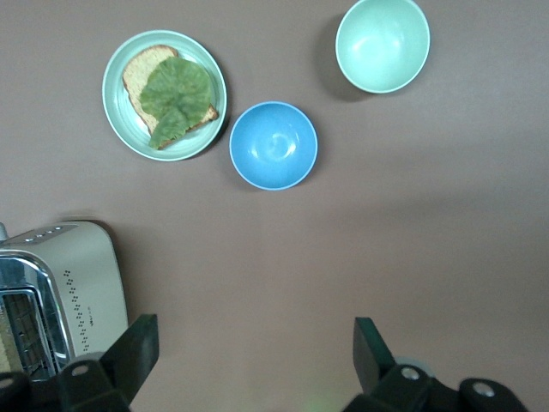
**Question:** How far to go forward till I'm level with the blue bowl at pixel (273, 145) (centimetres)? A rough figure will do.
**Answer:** 40 centimeters in the pointing direction.

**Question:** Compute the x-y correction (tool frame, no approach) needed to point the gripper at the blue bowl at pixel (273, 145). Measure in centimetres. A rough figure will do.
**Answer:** Move 0 centimeters to the right and 13 centimeters up to align with the blue bowl at pixel (273, 145).

